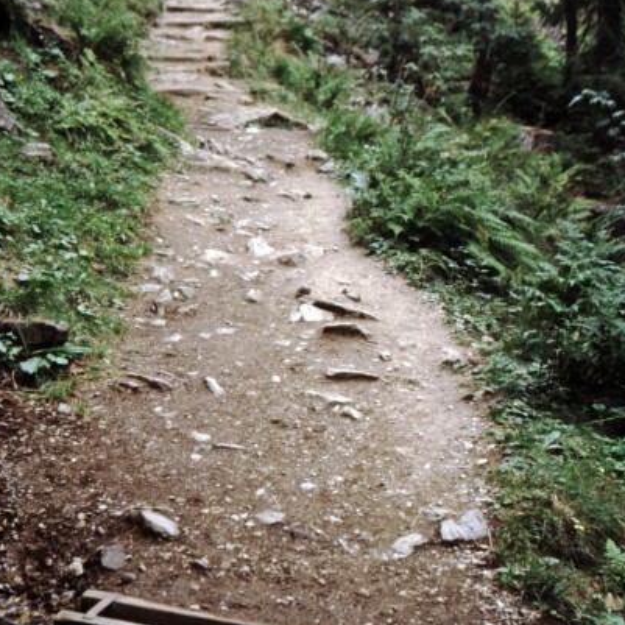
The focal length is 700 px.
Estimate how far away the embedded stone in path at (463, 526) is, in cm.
430.7
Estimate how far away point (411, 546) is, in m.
4.24
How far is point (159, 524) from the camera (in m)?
4.19
